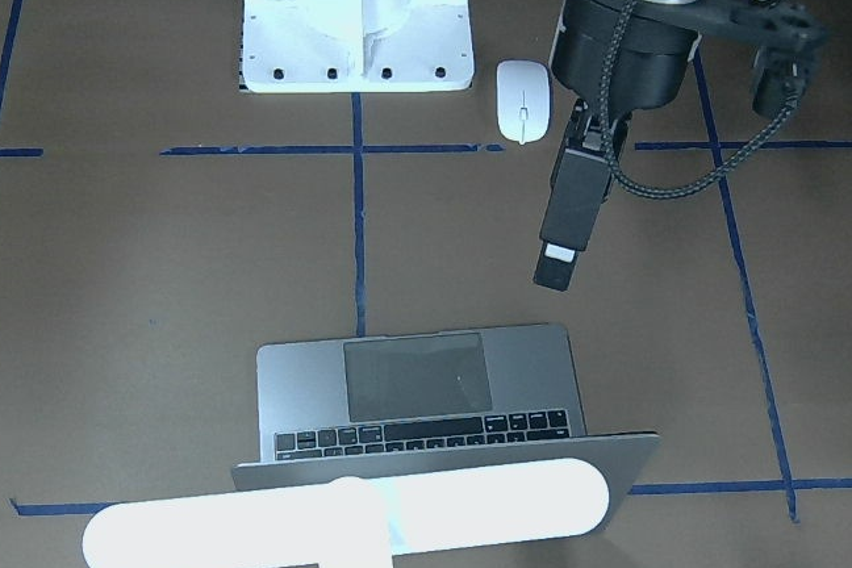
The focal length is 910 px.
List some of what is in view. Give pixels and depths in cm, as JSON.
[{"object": "grey laptop", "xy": [337, 409], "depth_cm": 86.0}]
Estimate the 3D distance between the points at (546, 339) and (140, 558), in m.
0.53
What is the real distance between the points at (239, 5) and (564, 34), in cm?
69.1
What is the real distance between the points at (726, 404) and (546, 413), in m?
0.18
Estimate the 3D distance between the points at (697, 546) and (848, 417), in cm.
21.1
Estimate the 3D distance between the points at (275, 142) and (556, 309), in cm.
36.1
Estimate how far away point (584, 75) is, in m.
0.48
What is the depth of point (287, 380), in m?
0.87
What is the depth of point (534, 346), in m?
0.89
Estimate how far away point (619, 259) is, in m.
0.96
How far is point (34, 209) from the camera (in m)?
0.95
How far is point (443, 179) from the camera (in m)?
0.99
